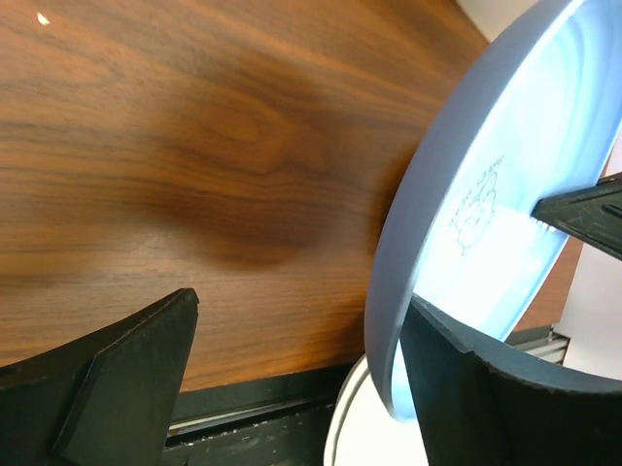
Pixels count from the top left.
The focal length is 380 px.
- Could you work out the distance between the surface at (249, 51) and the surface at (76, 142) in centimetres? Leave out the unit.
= 10.6
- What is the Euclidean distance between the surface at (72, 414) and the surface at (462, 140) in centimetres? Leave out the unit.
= 10.4
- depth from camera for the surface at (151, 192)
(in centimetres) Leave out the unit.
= 20.5
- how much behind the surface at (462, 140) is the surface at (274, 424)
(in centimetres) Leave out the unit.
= 20.3
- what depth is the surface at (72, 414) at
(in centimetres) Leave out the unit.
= 7.2
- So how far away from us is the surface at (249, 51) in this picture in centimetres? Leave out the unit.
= 22.0
